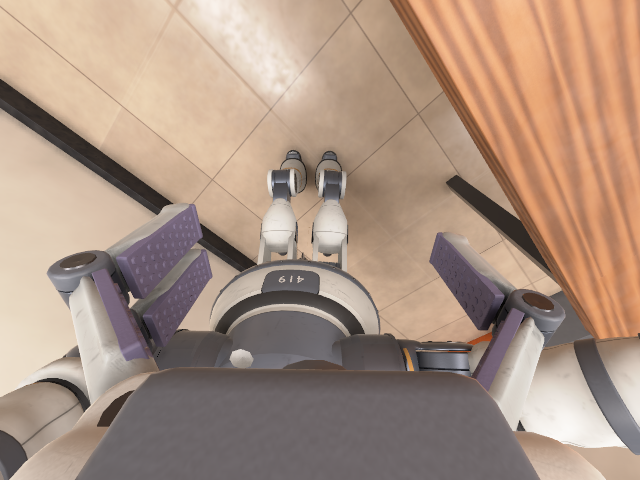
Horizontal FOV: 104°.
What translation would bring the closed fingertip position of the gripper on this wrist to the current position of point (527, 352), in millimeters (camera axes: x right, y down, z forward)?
(59, 29, -62)

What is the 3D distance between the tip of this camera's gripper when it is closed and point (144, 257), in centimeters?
7.6

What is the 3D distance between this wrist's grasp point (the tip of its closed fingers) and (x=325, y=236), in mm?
571

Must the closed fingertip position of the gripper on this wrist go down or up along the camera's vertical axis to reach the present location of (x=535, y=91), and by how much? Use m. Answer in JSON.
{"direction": "up", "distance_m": 0.182}

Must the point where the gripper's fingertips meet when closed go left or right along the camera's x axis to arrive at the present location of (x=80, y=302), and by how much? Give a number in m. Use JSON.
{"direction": "left", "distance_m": 0.064}

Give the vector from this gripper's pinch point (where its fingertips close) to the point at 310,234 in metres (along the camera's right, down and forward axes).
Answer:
(-0.053, -0.034, 1.283)

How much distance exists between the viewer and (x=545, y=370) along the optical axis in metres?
0.234

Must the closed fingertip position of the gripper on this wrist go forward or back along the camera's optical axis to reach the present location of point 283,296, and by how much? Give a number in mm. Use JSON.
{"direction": "forward", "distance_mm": 248}

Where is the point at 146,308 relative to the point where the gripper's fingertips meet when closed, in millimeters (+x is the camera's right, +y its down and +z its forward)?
(-68, 25, -34)

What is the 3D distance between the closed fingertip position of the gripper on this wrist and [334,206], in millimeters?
625

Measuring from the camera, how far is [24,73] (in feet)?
3.313

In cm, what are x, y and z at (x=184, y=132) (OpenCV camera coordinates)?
(-61.1, -48.5, 112.6)

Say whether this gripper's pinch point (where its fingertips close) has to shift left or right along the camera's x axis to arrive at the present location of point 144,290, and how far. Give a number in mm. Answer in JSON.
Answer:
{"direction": "left", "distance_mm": 62}

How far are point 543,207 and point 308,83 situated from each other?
951mm

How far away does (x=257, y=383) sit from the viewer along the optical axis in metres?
0.021

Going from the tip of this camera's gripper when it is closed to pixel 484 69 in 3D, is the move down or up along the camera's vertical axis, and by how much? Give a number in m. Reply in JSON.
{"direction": "up", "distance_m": 0.201}

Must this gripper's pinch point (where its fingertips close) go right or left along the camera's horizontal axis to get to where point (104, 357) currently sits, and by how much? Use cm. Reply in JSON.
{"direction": "left", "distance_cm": 4.4}

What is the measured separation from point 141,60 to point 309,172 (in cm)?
78.9

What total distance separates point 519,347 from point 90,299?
4.51 inches

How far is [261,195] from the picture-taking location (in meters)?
1.289
